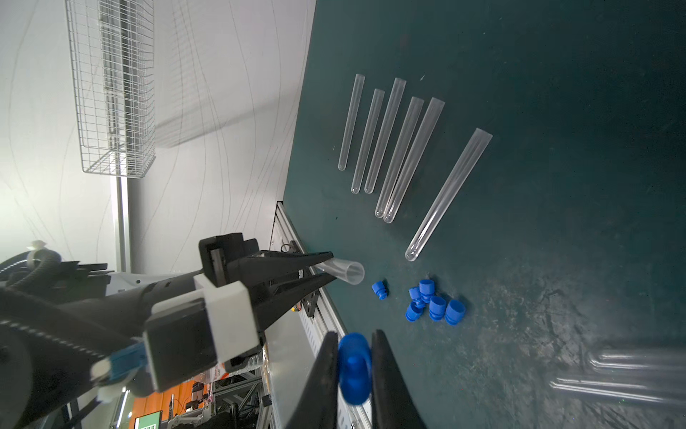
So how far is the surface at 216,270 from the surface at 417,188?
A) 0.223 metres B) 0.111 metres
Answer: A)
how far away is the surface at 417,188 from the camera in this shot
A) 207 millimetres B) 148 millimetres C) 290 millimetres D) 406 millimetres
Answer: C)
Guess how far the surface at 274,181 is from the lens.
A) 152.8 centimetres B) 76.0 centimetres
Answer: B)
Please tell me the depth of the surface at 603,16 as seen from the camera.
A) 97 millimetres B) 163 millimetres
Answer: B)
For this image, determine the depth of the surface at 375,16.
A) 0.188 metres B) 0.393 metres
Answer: B)
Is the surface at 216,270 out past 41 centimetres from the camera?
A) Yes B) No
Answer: B)
